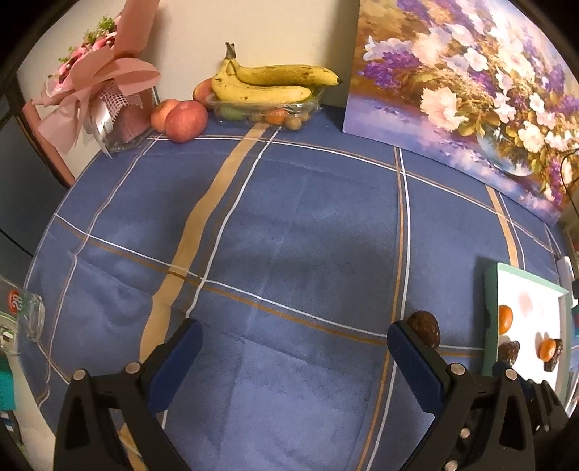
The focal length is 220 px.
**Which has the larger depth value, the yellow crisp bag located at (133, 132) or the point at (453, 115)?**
I can't see the yellow crisp bag here.

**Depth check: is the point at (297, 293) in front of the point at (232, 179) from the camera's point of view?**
yes

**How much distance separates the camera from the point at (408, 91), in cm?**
Looks like 23.0 cm.

